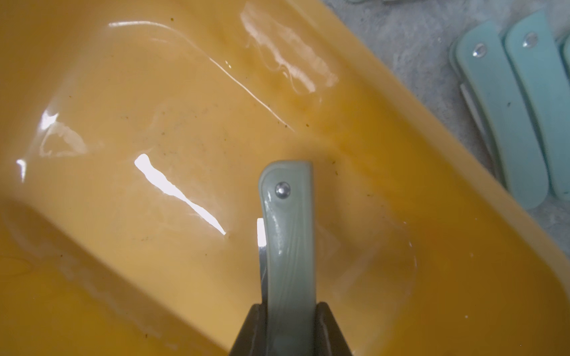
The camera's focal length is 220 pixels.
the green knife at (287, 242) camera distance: 7.7 centimeters
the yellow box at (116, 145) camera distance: 11.7 centimeters
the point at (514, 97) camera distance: 11.6 centimeters
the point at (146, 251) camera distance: 12.4 centimeters
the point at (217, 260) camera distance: 12.5 centimeters
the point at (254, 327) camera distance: 7.5 centimeters
